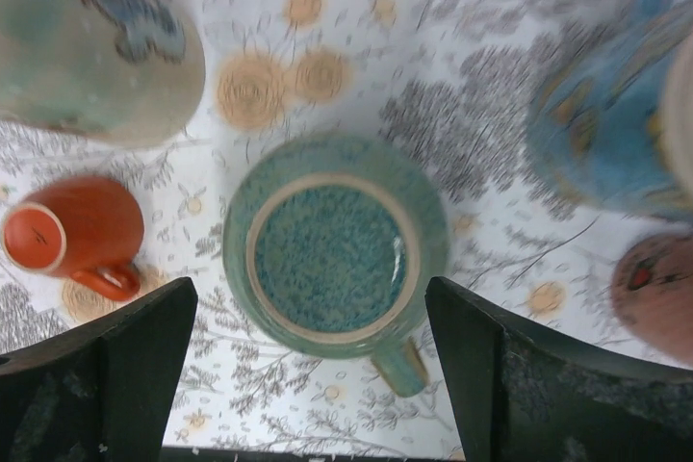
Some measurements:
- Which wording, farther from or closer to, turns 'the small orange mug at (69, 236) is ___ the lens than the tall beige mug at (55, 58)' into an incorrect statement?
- closer to
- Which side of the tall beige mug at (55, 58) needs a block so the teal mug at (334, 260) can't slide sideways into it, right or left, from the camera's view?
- right
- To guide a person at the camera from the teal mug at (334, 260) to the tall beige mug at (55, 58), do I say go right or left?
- left
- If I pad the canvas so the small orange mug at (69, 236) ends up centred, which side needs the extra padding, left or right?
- left
